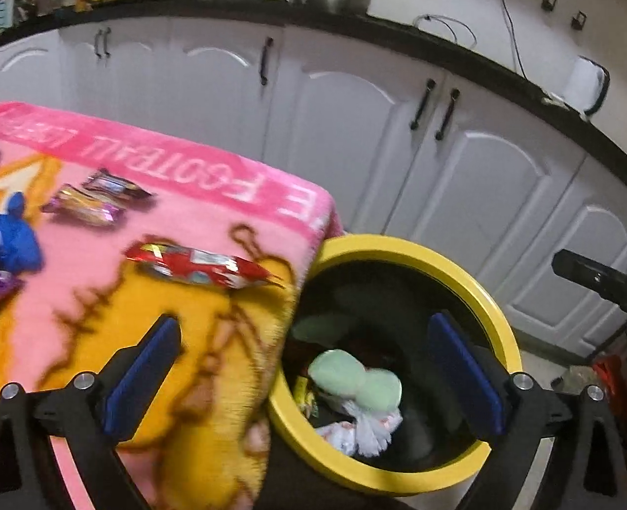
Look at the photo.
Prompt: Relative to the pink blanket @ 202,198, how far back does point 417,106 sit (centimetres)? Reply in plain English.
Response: Depth-wise, point 417,106 exceeds the pink blanket @ 202,198 by 33.5 centimetres.

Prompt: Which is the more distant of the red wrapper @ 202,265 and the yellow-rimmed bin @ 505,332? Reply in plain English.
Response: Of the pair the red wrapper @ 202,265 and the yellow-rimmed bin @ 505,332, the one farther out is the yellow-rimmed bin.

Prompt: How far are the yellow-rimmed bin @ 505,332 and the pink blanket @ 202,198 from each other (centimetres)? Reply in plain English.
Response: The vector from the yellow-rimmed bin @ 505,332 to the pink blanket @ 202,198 has a length of 34.1 centimetres.

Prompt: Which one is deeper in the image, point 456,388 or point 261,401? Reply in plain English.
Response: Out of point 261,401 and point 456,388, the one further from the camera is point 261,401.

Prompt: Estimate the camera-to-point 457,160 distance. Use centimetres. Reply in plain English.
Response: From the lens, point 457,160 is about 62.8 centimetres away.

